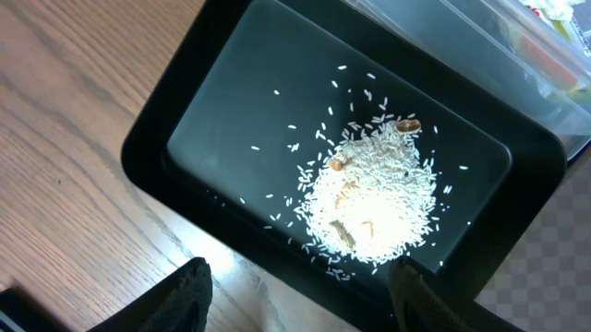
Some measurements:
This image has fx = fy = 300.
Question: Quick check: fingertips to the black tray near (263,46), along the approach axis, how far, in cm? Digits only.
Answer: 19.0

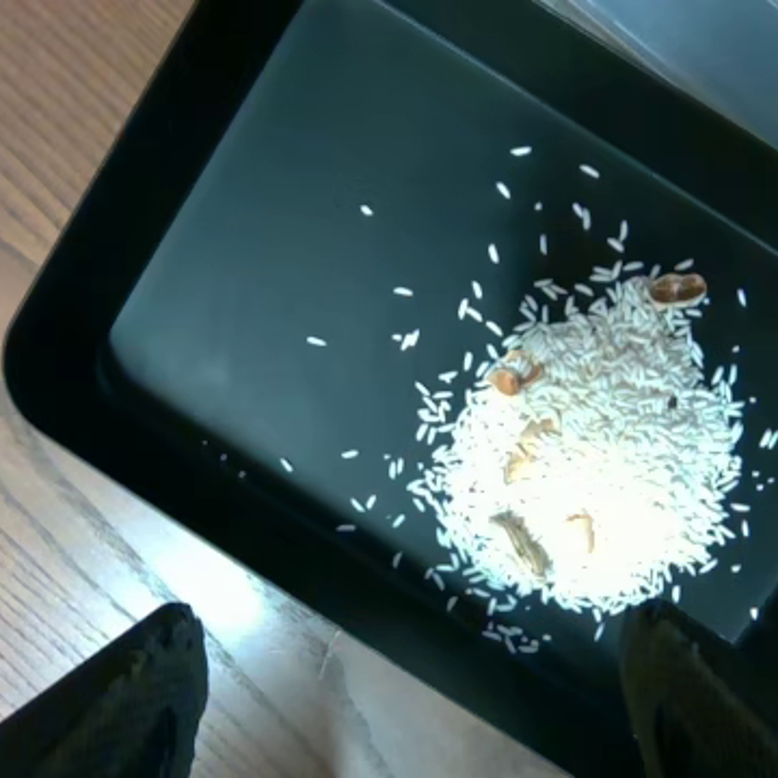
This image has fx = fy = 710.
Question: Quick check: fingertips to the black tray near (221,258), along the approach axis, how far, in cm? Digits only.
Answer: 17.2

